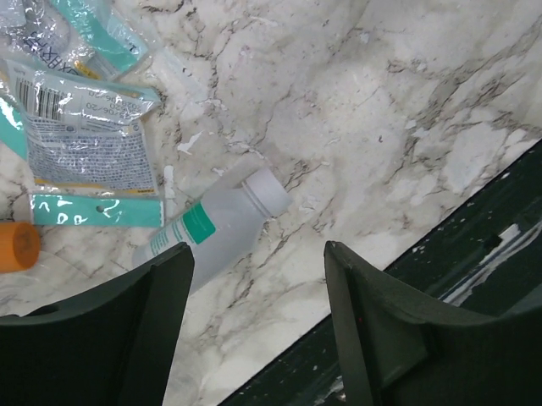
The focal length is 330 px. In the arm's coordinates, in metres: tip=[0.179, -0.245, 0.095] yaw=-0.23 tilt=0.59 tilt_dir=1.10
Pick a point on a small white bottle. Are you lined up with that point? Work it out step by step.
Small white bottle: pixel (221, 227)
Going straight down, the gripper lands at: (248, 216)
Offset right in the picture ≈ -0.016 m
Offset up in the picture ≈ -0.006 m
Picture right, in the arm's axes = (cos(yaw), sin(yaw)) = (cos(-0.23), sin(-0.23)) = (0.974, -0.228)
Picture up, in the arm's axes = (-sin(yaw), cos(yaw)) = (0.228, 0.974)
Move = offset right × picture right + offset up × picture up = -0.016 × (0.974, -0.228) + (-0.006) × (0.228, 0.974) = (-0.017, -0.002) m
Goal = tip + move = (0.179, -0.245) + (-0.017, -0.002) = (0.162, -0.247) m
Distance to move = √((-0.017)² + (-0.002)²) = 0.017 m
Lined up (within 0.02 m)? 0.017 < 0.02, so yes
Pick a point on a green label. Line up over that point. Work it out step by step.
Green label: pixel (200, 227)
Going straight down, the gripper lands at: (248, 216)
Offset right in the picture ≈ -0.027 m
Offset up in the picture ≈ -0.005 m
Picture right, in the arm's axes = (cos(yaw), sin(yaw)) = (cos(-0.23), sin(-0.23)) = (0.974, -0.228)
Picture up, in the arm's axes = (-sin(yaw), cos(yaw)) = (0.228, 0.974)
Move = offset right × picture right + offset up × picture up = -0.027 × (0.974, -0.228) + (-0.005) × (0.228, 0.974) = (-0.027, 0.001) m
Goal = tip + move = (0.179, -0.245) + (-0.027, 0.001) = (0.152, -0.244) m
Distance to move = √((-0.027)² + 0.001²) = 0.027 m
Lined up before the move (within 0.02 m)? 0.027 ≥ 0.02, so no
